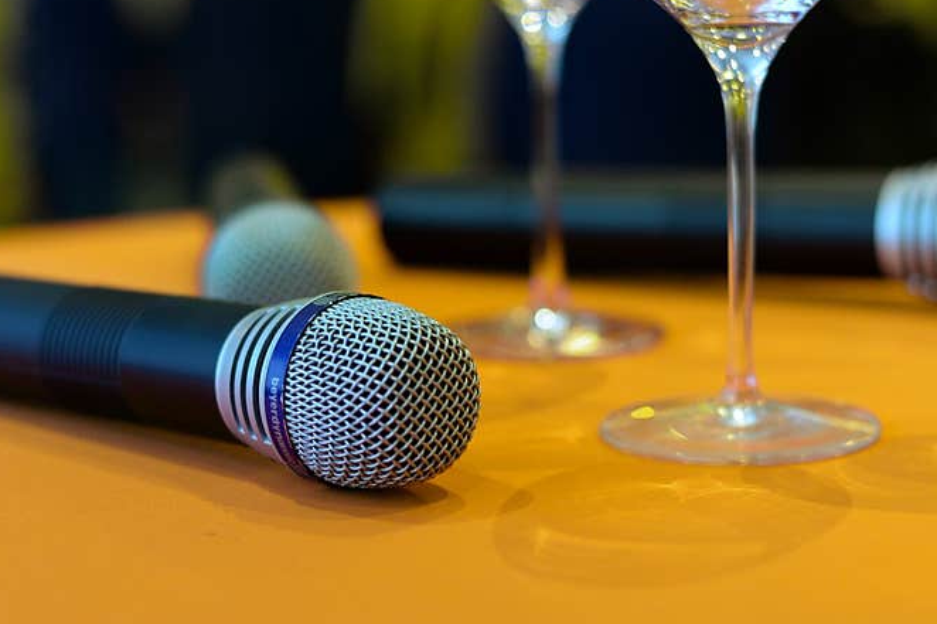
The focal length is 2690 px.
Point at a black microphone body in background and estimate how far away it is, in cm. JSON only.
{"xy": [636, 221], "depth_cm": 110.2}
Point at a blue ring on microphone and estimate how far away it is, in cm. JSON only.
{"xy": [282, 371], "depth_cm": 78.4}
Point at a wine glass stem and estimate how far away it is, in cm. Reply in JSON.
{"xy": [742, 238], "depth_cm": 84.4}
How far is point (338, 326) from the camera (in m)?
0.783
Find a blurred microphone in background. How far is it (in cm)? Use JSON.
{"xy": [269, 238], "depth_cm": 97.1}
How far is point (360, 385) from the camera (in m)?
0.768
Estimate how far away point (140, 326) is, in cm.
84.9
